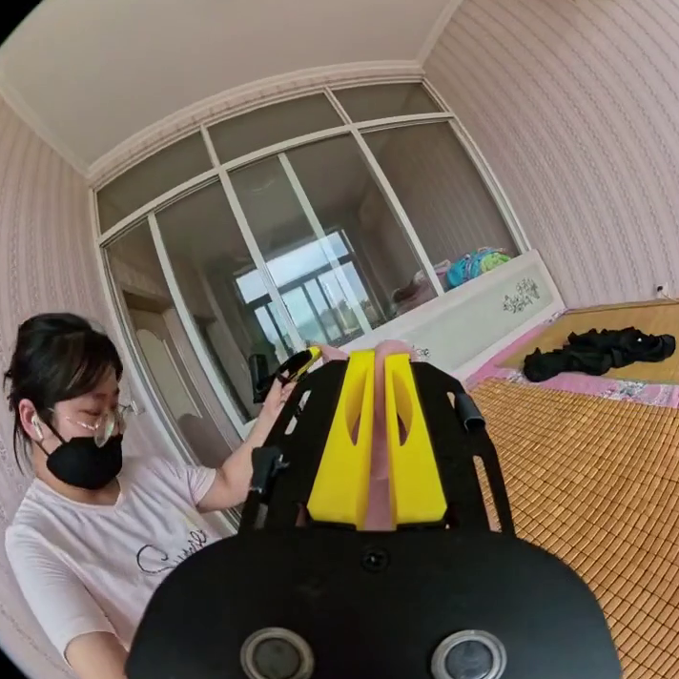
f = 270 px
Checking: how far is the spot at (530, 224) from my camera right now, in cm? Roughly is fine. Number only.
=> 168
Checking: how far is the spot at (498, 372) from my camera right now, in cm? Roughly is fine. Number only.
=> 143
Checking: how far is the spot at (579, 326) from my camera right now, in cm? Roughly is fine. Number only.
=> 129
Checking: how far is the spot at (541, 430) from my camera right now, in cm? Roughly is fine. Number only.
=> 82
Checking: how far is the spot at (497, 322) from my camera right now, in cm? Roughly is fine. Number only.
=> 164
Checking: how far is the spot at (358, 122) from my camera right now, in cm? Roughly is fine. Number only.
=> 178
